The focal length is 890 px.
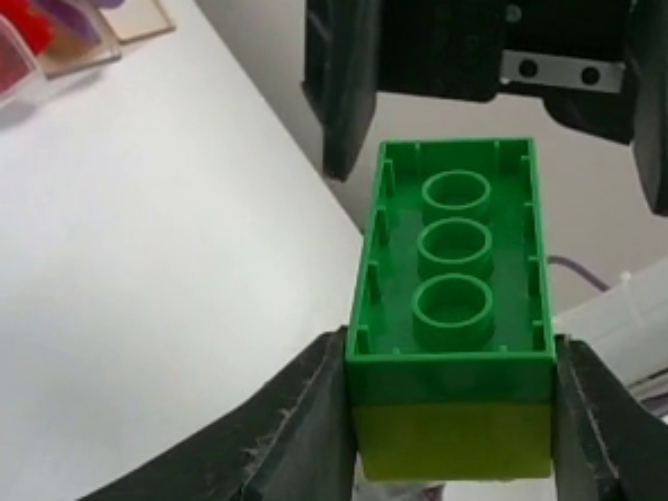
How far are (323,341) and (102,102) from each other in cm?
52.6

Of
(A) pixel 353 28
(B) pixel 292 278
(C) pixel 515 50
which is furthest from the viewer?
(B) pixel 292 278

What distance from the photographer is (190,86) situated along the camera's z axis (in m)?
0.75

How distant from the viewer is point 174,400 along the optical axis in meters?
0.55

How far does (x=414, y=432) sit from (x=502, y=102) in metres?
0.77

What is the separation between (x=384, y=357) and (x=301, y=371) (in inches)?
0.51

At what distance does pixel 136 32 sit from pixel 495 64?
15.17 inches

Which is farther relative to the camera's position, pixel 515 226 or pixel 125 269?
pixel 125 269

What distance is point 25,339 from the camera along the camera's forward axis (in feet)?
1.59

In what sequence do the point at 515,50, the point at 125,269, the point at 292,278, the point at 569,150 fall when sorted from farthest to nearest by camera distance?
the point at 569,150
the point at 292,278
the point at 125,269
the point at 515,50

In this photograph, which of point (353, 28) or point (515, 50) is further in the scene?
point (515, 50)

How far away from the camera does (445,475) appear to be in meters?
0.14

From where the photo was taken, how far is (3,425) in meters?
0.45

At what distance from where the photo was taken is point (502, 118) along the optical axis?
2.869 ft

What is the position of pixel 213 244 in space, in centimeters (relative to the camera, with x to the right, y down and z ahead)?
(-8.4, -0.4, 66.7)

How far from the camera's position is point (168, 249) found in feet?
2.04

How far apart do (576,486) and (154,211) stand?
0.55 metres

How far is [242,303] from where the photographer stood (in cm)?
66.3

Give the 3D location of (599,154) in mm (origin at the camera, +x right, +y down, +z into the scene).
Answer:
(268, -97, 867)

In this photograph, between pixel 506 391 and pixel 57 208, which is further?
pixel 57 208

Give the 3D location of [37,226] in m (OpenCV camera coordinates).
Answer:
(-0.162, -0.013, 0.527)

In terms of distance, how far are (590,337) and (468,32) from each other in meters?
0.39

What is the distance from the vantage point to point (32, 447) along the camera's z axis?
1.493ft
